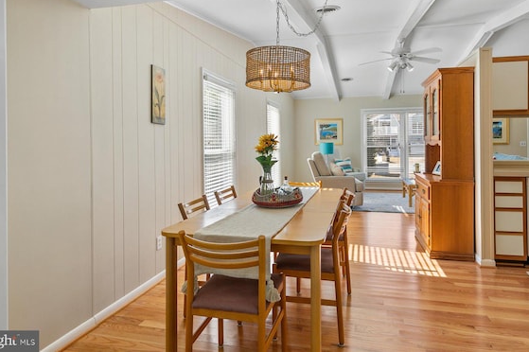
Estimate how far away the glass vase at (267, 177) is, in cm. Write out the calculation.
Edge pixels: (265, 164), (267, 193)
Actual span ≈ 23.0 cm
Apparent span = sqrt((267 - 265)^2 + (193 - 164)^2) = 29 px
Focal length ≈ 320 px
Distance from the camera = focal length * actual span / apparent span = 320 * 23.0 / 29 = 253.8 cm
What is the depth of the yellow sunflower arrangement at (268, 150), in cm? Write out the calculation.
Edge pixels: (267, 133), (265, 171)
Actual span ≈ 28.0 cm
Apparent span = sqrt((267 - 265)^2 + (171 - 133)^2) = 38 px
Distance from the camera = focal length * actual span / apparent span = 320 * 28.0 / 38 = 235.8 cm
